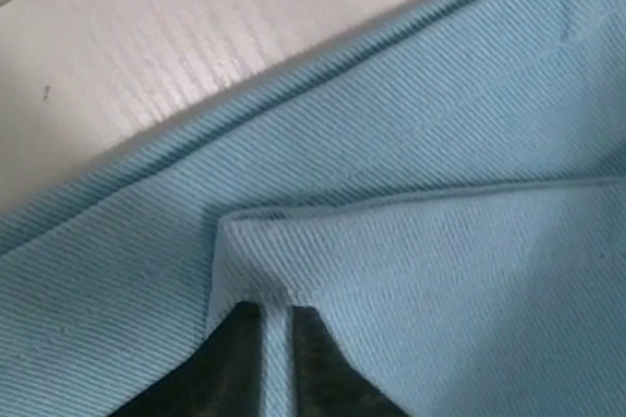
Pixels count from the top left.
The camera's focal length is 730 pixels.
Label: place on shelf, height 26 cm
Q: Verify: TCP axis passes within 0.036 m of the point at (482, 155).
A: no
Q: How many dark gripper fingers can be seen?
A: Two
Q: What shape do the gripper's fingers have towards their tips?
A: They taper, getting narrower towards the tips.
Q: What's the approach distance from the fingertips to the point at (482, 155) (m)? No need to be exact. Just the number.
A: 0.04
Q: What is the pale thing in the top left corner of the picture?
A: It is a pale, smooth surface, like a tabletop, that the item is lying on.
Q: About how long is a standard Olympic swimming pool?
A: A standard Olympic swimming pool is 50 metres long.
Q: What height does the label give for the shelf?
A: 26 cm
